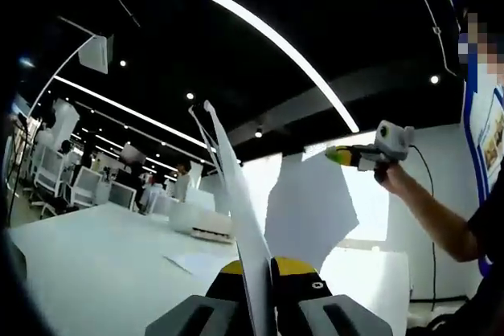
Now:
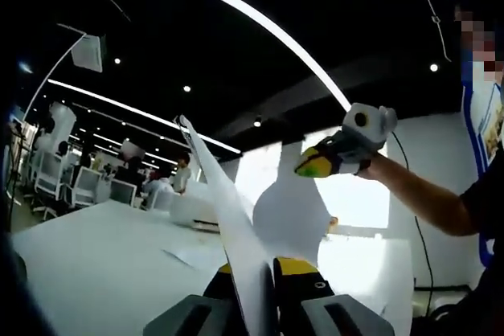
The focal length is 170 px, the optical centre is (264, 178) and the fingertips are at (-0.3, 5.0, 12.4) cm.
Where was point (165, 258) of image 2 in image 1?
[164, 263]
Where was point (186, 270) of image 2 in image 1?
[185, 276]
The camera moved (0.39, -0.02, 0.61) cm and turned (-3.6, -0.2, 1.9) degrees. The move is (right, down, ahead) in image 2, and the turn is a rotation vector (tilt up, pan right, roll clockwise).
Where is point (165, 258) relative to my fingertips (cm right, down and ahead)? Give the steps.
In image 1: (164, 263)
Lens distortion: too large to triangulate
Depth by eye: about 26.5 cm
Right of the camera: about -19.3 cm
Down from the camera: about 15.6 cm
From the fingertips = (right, down, depth) - fingertips = (-19.3, 15.6, 26.5) - (-0.3, 5.0, 12.4) = (-19.0, 10.6, 14.1) cm
Would the fingertips close on that exact spot? no
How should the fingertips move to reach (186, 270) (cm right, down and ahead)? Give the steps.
In image 1: (185, 276)
Lens distortion: too large to triangulate
Depth by eye: about 24.2 cm
Right of the camera: about -13.5 cm
Down from the camera: about 15.9 cm
From the fingertips = (right, down, depth) - fingertips = (-13.5, 15.9, 24.2) - (-0.3, 5.0, 12.4) = (-13.2, 10.9, 11.8) cm
Would the fingertips close on that exact spot? no
